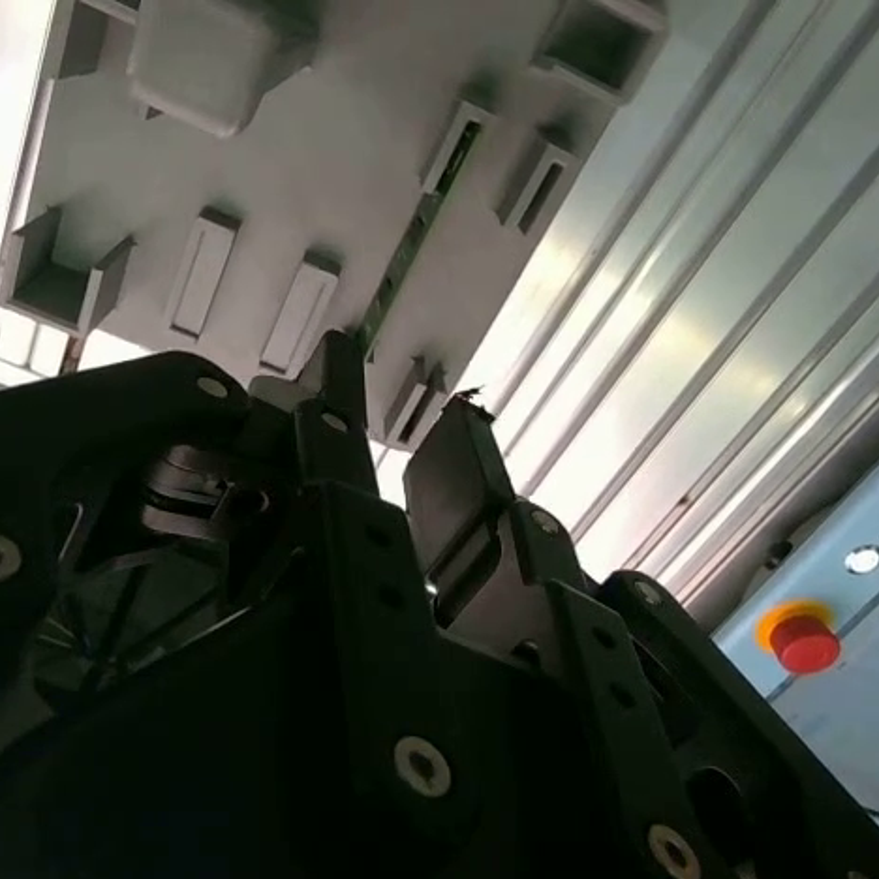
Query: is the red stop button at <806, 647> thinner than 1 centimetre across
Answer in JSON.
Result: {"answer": false}
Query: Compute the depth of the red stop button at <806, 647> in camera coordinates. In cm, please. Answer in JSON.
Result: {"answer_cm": 36.1}
